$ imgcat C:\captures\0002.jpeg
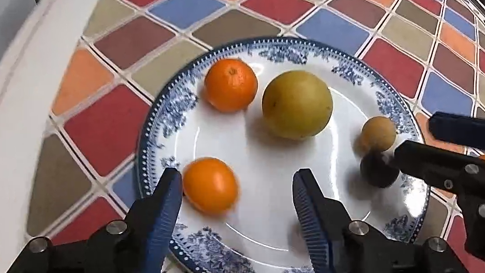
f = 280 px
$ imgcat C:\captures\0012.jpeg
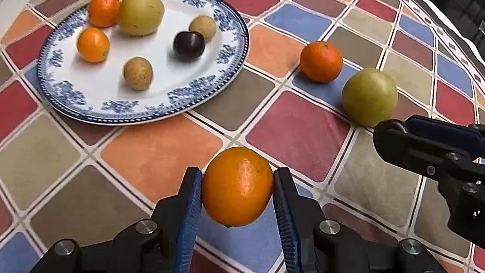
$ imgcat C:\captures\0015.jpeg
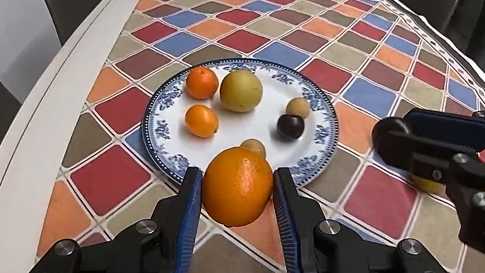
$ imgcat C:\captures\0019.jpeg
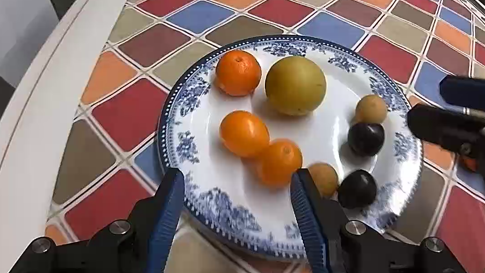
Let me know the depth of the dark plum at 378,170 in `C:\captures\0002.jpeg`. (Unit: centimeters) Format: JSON {"answer_cm": 16.2}
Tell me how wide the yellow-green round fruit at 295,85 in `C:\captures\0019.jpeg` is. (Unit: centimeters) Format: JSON {"answer_cm": 4.9}
